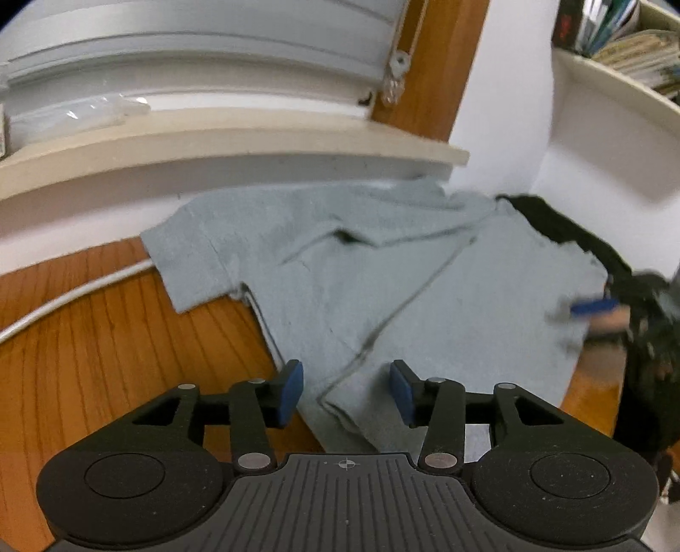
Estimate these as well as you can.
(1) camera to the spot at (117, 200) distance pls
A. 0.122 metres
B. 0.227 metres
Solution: B
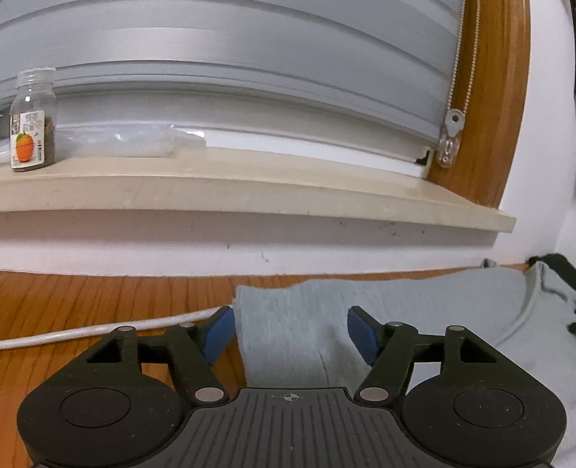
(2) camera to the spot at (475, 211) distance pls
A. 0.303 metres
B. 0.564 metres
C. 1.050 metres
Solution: A
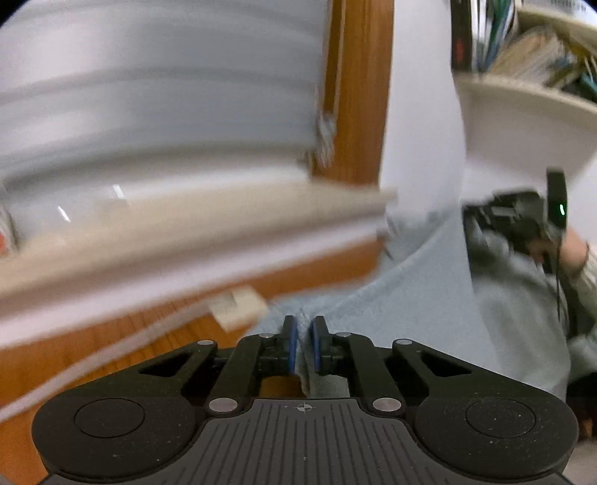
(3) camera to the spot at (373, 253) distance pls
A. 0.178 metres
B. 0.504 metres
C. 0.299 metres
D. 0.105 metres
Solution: B
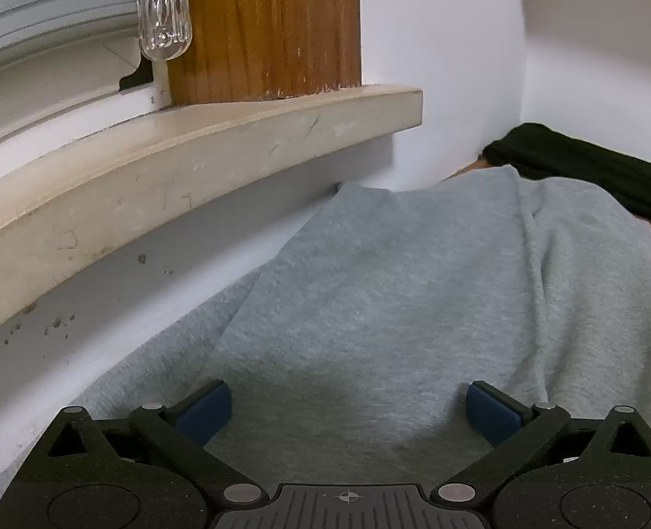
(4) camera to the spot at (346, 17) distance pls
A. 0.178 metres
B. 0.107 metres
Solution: A
